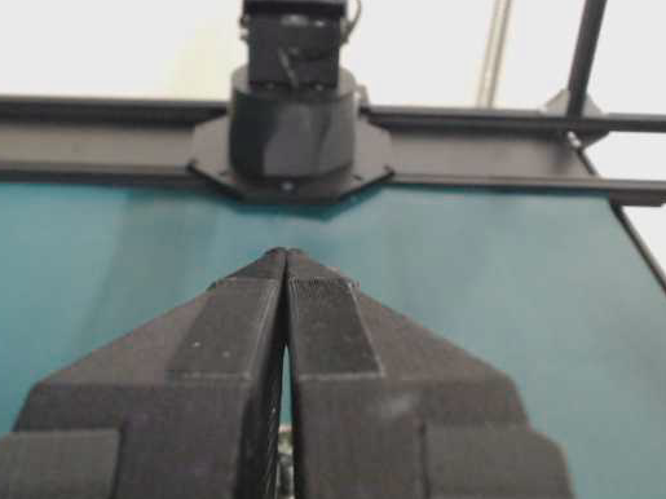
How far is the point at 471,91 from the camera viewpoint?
113.3 centimetres

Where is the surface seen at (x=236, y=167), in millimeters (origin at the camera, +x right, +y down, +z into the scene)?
(-86, -73, 728)

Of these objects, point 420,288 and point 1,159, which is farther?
point 1,159

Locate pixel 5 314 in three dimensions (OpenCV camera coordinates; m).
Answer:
(-0.223, 0.045, 0.554)

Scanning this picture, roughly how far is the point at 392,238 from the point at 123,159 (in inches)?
10.99

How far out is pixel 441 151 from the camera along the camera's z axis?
0.81 metres

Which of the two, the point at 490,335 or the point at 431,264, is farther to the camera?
the point at 431,264

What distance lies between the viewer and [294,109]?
0.67m

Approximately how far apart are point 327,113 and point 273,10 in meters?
0.10

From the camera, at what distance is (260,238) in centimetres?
65.3

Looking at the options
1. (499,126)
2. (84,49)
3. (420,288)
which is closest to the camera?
(420,288)

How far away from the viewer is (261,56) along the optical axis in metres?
0.65

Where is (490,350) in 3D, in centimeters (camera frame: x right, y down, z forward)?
(10.3, 6.6, 54.0)

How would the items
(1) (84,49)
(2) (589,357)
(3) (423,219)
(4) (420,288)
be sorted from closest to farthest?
(2) (589,357) → (4) (420,288) → (3) (423,219) → (1) (84,49)

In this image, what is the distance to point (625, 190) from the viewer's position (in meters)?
0.74

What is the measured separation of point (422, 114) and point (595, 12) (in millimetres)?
201

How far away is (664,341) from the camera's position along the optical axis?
55.6cm

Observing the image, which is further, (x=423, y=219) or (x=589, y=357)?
(x=423, y=219)

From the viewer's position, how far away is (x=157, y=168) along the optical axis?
737mm

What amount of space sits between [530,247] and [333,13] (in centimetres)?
24.0

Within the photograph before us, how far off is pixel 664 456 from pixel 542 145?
0.42 metres

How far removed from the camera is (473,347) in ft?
1.78

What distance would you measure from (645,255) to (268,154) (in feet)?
1.03
